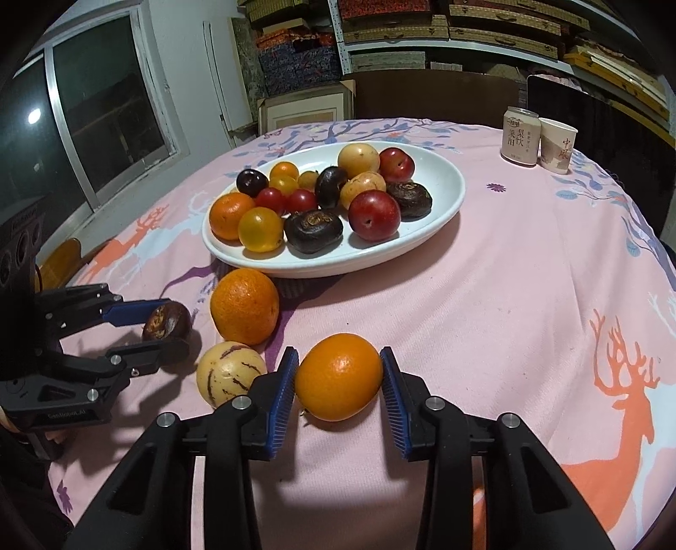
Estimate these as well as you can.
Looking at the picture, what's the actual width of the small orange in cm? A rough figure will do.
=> Width-wise, the small orange comes in at 4 cm.
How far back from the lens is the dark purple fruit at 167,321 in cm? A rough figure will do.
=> In camera coordinates, the dark purple fruit at 167,321 has a depth of 14 cm.
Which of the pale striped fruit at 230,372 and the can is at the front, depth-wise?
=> Between the pale striped fruit at 230,372 and the can, the one closer to the camera is the pale striped fruit.
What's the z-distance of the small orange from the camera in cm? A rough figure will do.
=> The distance between the lens and the small orange is 10 cm.
